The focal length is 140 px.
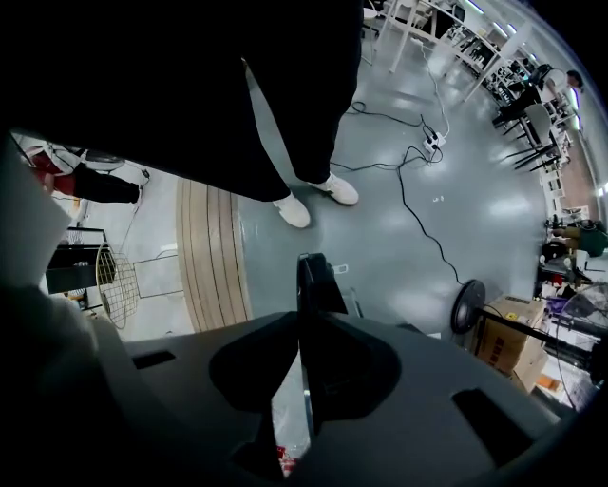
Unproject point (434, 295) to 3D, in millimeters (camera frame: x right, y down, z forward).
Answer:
(792, 329, 682)

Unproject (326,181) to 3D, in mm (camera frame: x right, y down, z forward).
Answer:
(87, -262, 590)

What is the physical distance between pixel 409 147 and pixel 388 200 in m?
0.42

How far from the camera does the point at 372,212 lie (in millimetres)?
702

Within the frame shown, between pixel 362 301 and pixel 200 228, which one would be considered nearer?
pixel 362 301

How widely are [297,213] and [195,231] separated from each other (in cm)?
74.8

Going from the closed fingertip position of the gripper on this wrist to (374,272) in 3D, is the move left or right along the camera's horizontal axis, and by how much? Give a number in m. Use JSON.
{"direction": "right", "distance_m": 0.364}

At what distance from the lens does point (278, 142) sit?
0.72 meters

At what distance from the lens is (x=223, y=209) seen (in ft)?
2.66

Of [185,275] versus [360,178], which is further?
[185,275]

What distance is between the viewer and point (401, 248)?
2.279 feet

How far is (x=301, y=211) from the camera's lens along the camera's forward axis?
0.65 m

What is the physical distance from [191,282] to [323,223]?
1.01m

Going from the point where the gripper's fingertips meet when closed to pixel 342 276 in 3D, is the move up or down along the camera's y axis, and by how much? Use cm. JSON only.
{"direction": "down", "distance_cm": 12.0}

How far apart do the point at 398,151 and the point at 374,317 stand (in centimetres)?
97.5

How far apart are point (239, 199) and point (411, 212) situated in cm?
95.3

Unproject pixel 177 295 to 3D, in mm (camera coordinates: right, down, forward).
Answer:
(-1061, 439, 908)

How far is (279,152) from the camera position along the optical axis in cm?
71.4

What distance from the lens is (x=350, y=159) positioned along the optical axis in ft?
2.33

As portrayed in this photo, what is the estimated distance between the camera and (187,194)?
2.781 feet

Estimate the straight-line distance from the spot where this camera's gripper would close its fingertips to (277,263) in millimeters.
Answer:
619

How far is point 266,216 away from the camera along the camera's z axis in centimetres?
71.2

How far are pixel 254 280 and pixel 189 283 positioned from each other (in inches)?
24.32

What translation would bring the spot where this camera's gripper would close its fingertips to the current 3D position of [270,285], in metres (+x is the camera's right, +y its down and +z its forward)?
(-0.176, 0.171, 0.601)

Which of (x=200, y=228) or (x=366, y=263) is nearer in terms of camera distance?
(x=366, y=263)
